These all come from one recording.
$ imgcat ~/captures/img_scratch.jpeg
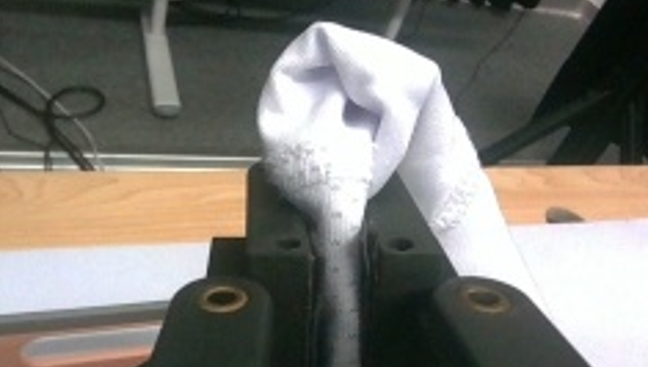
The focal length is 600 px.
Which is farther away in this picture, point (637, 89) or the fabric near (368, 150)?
point (637, 89)

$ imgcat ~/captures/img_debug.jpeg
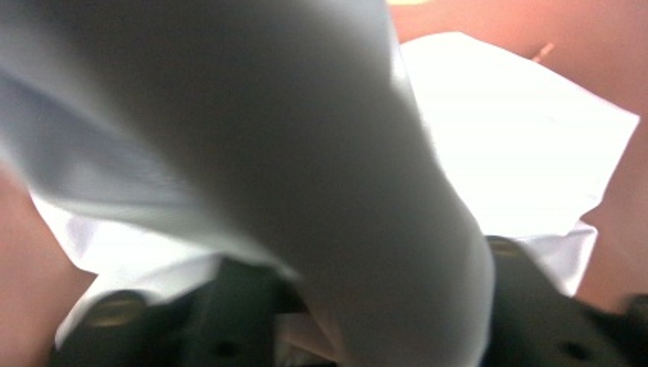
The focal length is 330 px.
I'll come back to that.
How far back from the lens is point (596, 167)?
0.09 meters

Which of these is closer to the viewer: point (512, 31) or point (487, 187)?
point (487, 187)

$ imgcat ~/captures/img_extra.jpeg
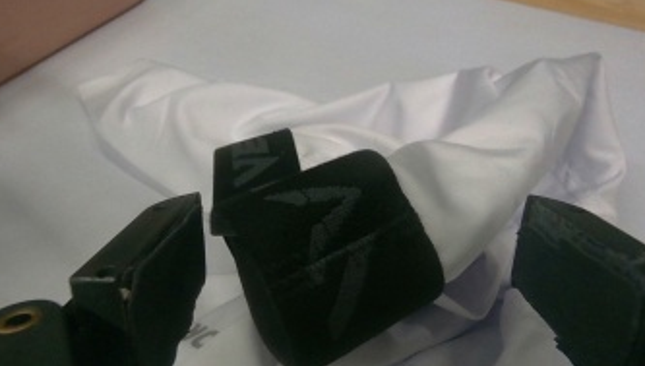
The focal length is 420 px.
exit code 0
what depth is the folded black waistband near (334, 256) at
0.08 meters

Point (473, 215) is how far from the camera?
0.09 meters

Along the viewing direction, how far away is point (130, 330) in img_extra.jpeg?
0.06 meters

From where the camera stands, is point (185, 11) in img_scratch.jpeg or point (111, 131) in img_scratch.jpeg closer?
point (111, 131) in img_scratch.jpeg

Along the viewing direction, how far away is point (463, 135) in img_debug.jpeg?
0.09 meters

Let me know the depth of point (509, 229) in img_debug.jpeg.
0.09 meters

